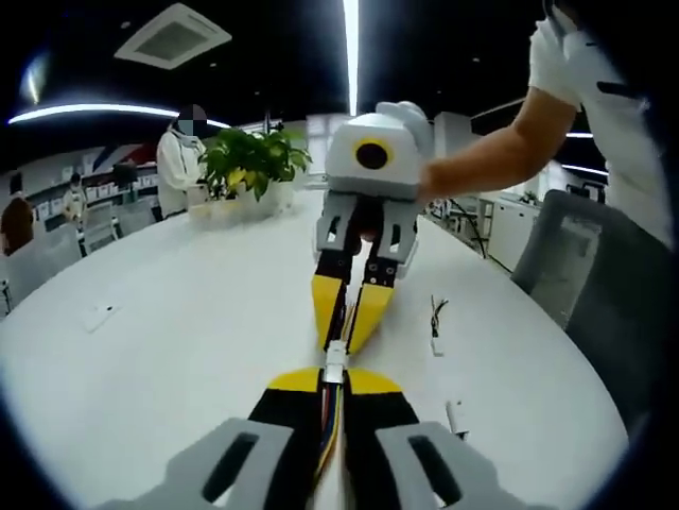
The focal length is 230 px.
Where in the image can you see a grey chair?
[599, 308]

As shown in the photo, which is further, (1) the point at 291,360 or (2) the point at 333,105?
(2) the point at 333,105

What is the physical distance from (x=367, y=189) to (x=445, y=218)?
3.94 meters

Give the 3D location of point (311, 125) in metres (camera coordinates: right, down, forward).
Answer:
(-0.639, -3.506, 4.886)

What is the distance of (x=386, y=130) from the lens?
13.8 cm

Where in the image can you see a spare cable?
(436,327)

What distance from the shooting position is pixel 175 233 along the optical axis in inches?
23.45

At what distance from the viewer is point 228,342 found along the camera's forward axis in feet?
0.57

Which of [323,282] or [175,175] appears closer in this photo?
[323,282]

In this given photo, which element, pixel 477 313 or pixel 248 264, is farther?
pixel 248 264

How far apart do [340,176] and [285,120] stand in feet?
20.05

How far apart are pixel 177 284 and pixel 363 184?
0.964 ft

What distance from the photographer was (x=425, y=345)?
17.2 cm

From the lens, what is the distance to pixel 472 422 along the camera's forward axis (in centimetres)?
9.6

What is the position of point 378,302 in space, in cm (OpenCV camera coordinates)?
(2.8, 2.5, 14.6)

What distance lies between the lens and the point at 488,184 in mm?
238

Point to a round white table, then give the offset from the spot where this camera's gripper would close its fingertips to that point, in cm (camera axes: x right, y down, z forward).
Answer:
(159, 319), offset (-20.1, 1.3, 6.8)

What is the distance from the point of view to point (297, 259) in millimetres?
357

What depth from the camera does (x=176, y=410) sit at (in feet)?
0.33

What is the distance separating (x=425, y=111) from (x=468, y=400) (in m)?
5.86

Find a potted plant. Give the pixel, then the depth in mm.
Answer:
[255, 164], 581 mm
